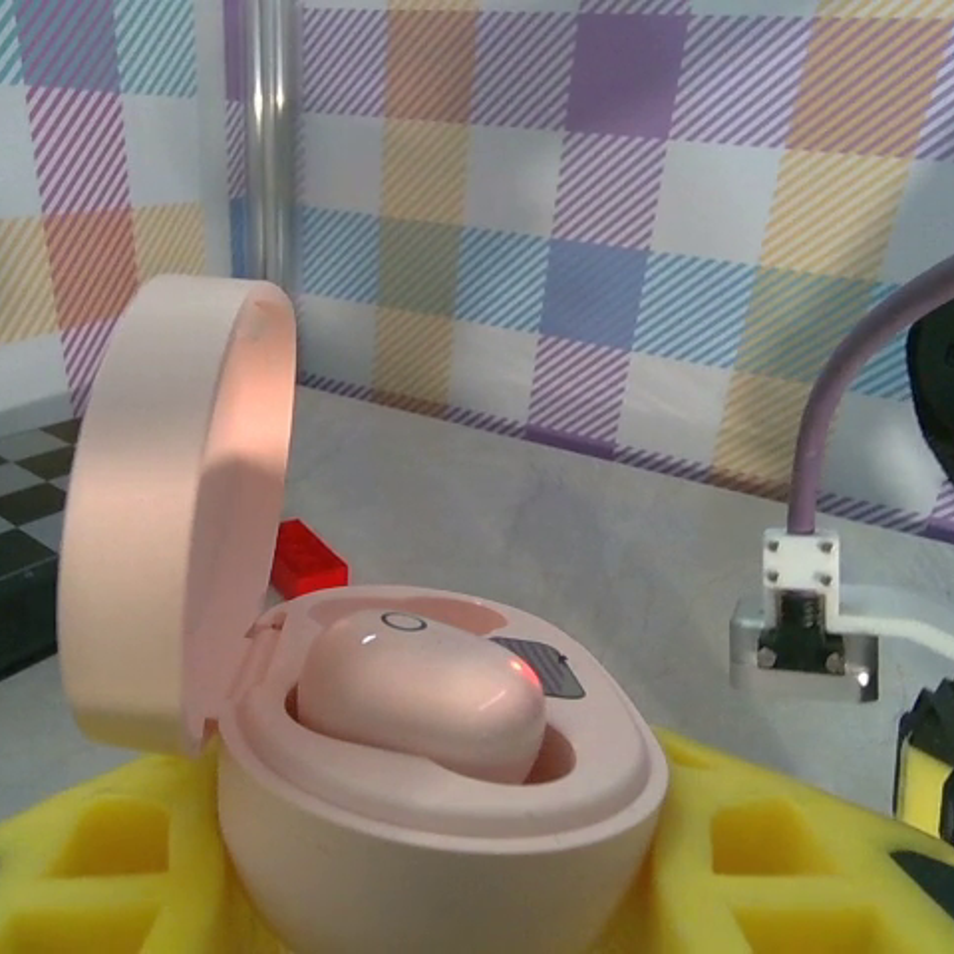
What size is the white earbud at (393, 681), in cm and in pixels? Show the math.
True span: about 2.0 cm
Endpoints: (309, 657), (546, 725)
Span in the image = sqrt((546 - 309)^2 + (725 - 657)^2) = 247 px
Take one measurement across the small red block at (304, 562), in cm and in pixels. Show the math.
True span: about 3.6 cm
Endpoints: (277, 591), (323, 544)
Span in the image = sqrt((323 - 277)^2 + (591 - 544)^2) = 66 px
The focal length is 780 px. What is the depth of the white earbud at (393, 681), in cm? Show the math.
Distance from the camera = focal length * true span / span in the image = 780 * 2.0 / 247 = 6.3 cm
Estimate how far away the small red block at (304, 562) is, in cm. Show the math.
Distance from the camera = focal length * true span / span in the image = 780 * 3.6 / 66 = 42.5 cm
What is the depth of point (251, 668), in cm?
7.1
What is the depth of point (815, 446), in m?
0.202
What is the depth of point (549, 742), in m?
0.066
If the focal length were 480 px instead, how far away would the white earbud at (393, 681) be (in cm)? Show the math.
Distance from the camera = focal length * true span / span in the image = 480 * 2.0 / 247 = 3.9 cm
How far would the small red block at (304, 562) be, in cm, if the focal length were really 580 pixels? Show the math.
Distance from the camera = focal length * true span / span in the image = 580 * 3.6 / 66 = 31.6 cm
